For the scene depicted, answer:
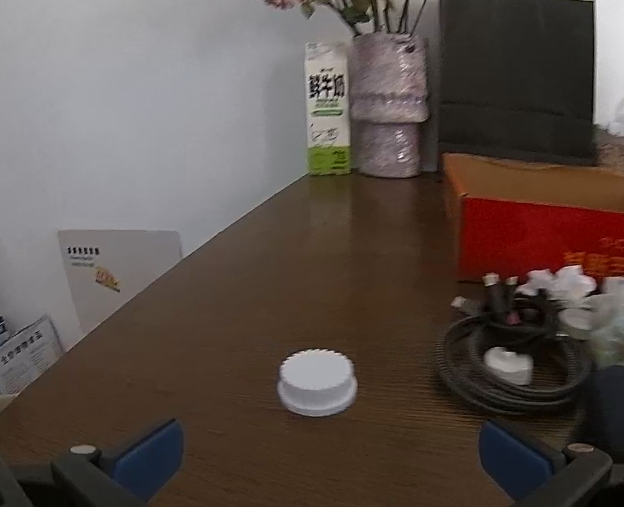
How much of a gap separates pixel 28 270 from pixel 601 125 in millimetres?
1573

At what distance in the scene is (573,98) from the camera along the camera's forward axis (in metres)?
0.615

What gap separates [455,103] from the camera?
0.691m

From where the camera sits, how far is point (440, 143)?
71.8 cm

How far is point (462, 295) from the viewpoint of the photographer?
0.347m

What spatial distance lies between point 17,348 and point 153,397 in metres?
1.296

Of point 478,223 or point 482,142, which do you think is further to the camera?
point 482,142

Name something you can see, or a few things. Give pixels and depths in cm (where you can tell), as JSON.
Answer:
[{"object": "ridged white cap", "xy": [316, 381], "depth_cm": 22.4}, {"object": "brown table", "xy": [224, 288], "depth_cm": 38.3}, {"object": "coiled black cable", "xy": [511, 362]}]

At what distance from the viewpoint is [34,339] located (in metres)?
1.287

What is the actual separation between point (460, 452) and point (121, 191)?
1.083 metres

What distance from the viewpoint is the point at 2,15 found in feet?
3.376

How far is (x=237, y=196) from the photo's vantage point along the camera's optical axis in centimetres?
99.6

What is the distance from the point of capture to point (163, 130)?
39.33 inches

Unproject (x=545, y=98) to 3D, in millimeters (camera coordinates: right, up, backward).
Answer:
(358, 252, -635)

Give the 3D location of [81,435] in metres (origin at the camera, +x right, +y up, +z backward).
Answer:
(-0.126, -0.094, -0.215)

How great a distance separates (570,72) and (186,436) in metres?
0.711

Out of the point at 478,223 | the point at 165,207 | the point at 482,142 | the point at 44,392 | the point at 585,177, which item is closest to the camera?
the point at 44,392

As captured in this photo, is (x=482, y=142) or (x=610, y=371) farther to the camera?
(x=482, y=142)
